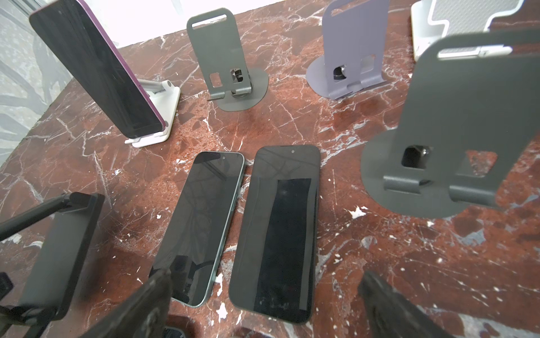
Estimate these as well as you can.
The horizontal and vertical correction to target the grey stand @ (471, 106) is 10.9 centimetres to the right and 7.1 centimetres up.
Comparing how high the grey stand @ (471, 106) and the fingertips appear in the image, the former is higher.
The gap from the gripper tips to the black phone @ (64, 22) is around 29.7 centimetres.
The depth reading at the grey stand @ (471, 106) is 9.8 centimetres.
